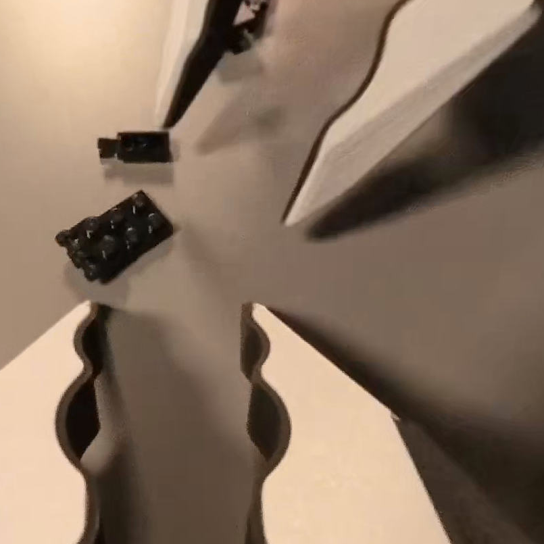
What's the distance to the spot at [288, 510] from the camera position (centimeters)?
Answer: 7.4
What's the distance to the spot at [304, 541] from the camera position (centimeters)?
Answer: 7.0
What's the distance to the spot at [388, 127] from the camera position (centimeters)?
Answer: 13.8
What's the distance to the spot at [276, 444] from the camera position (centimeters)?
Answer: 10.1
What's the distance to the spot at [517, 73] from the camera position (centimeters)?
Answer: 21.0
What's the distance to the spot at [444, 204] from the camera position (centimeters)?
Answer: 18.4
